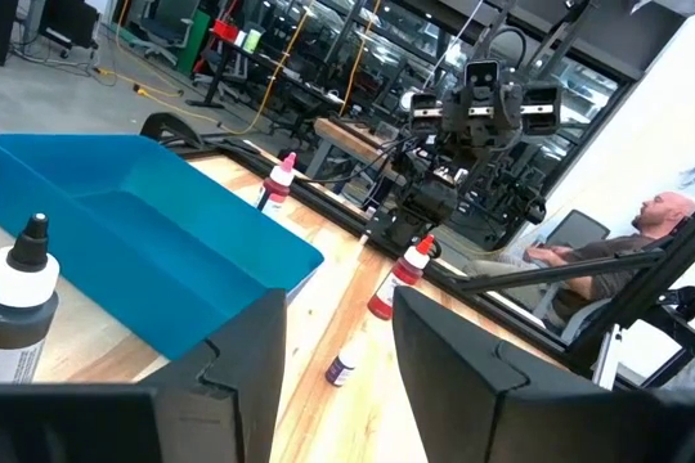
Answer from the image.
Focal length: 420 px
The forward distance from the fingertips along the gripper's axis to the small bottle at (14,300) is 5.9 cm.
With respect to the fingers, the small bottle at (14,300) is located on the left.
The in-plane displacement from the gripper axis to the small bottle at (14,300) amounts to 13.4 cm left and 3.0 cm down.
